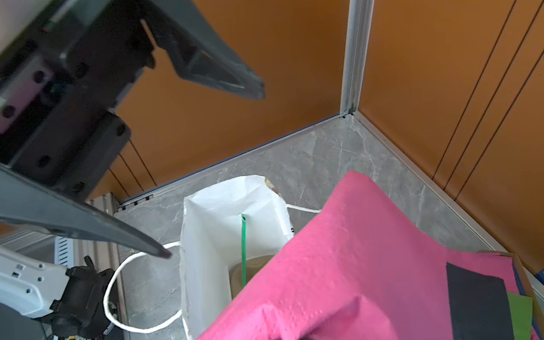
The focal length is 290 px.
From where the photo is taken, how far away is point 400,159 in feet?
2.478

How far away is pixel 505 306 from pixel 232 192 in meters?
0.487

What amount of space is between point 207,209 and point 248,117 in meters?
0.439

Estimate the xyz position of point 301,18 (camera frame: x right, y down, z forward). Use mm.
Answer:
(72, -334, 710)

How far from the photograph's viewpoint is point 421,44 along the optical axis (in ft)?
2.071

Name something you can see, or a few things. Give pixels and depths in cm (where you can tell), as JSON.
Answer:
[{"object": "napkin tray", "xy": [481, 331], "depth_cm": 43.7}, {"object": "pink napkin", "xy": [355, 272]}, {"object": "open white gift bag", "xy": [206, 223], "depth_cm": 43.9}]

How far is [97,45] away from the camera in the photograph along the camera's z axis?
0.506ft

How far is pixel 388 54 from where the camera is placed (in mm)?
735

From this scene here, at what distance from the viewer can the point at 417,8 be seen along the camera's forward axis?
614 mm

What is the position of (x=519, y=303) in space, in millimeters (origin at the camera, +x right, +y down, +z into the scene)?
(418, 211, 456)

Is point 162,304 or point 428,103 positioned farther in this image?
point 428,103

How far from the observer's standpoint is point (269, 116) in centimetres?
84.8

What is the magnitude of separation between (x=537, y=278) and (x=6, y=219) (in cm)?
78.5

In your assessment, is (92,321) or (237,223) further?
(92,321)

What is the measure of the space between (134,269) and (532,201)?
79.4cm

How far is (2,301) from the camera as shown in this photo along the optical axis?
403 millimetres

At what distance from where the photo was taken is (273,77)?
77.6cm

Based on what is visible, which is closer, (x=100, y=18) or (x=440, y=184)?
(x=100, y=18)
